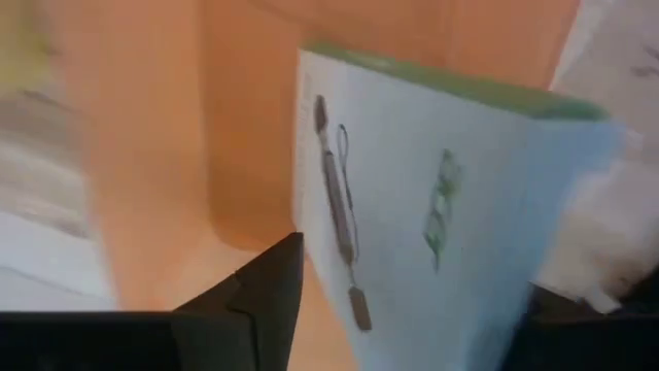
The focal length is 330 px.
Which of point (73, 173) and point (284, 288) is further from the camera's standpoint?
point (73, 173)

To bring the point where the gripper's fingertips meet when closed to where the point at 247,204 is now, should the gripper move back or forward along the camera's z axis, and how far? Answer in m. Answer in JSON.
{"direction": "forward", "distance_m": 0.070}

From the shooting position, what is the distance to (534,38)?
138mm

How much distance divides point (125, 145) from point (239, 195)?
0.064 meters

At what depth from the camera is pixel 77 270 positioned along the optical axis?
0.209m

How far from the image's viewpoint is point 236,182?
17.5 centimetres

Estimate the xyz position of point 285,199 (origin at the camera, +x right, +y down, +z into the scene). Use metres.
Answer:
(-0.023, 0.006, 0.177)

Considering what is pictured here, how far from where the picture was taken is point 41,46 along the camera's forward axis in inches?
5.96

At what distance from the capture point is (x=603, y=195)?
16.5 centimetres

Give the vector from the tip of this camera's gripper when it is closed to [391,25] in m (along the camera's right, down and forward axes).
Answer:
(0.015, -0.087, 0.030)

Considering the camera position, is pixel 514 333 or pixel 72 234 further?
pixel 72 234

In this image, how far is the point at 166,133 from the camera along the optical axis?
0.168 m

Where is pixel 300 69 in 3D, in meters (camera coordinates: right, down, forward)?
(-0.013, -0.053, 0.148)

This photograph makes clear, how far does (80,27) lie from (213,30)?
0.061 metres

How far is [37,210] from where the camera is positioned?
0.626ft

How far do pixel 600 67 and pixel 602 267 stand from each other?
4.33 inches

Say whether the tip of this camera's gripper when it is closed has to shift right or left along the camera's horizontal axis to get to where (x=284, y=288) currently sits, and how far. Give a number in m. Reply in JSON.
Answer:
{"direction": "left", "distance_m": 0.021}

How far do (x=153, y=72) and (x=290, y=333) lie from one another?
0.134 m

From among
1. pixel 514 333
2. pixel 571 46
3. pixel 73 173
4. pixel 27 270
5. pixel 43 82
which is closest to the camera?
pixel 514 333

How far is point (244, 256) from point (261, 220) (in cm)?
2.9

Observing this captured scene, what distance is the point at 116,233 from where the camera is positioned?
195mm

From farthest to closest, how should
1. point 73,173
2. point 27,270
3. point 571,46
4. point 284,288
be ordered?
point 27,270
point 73,173
point 571,46
point 284,288

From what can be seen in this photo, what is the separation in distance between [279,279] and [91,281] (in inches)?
8.01

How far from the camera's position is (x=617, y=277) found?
18.5 centimetres

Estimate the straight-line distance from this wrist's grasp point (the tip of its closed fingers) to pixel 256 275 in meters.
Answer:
0.045

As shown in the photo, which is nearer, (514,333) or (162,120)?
(514,333)

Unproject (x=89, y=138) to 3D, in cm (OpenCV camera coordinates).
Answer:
(-12.4, -2.5, 17.1)
